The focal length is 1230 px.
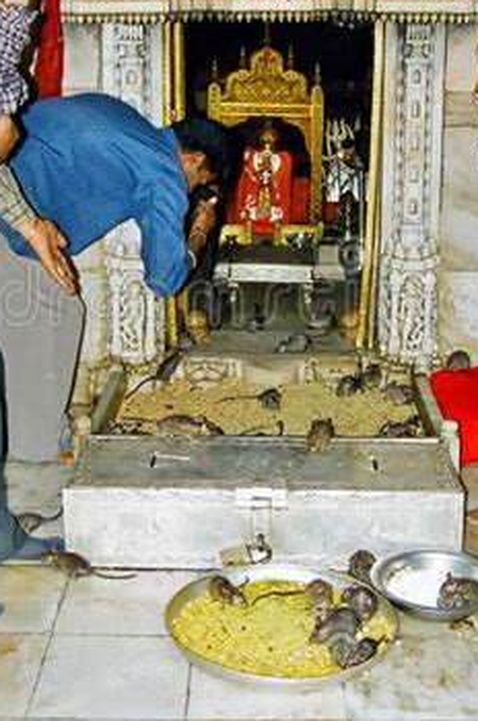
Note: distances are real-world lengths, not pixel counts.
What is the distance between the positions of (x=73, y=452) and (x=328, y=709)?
84.9 inches

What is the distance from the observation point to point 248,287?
6243 mm

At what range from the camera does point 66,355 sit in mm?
5137

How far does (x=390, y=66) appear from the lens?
5.77m

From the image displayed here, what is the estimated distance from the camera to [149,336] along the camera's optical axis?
5997 millimetres

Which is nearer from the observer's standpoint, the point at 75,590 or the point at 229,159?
the point at 75,590

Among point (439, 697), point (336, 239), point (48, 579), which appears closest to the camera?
point (439, 697)

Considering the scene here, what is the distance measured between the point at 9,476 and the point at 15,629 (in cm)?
128

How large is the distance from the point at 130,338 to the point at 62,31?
1501 mm

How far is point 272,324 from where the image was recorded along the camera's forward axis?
20.0ft

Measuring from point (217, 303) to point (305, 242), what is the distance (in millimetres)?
555

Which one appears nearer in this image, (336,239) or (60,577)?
(60,577)

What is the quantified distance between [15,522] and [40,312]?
906 millimetres

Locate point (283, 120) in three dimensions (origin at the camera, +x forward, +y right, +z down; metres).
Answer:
(6.08, 0.22, -1.20)

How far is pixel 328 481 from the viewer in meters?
4.39

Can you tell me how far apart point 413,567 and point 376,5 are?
8.56 feet

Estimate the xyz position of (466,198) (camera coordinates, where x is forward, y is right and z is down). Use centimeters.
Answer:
(591, 111, -79)

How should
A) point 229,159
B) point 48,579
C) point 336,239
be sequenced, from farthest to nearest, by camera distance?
point 336,239 → point 229,159 → point 48,579

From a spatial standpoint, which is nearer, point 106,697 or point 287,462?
point 106,697

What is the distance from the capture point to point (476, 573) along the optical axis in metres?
4.18

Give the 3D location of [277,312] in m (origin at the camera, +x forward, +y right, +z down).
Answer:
(6.20, 0.19, -0.25)

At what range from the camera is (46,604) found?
420 cm

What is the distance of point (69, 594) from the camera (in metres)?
4.27
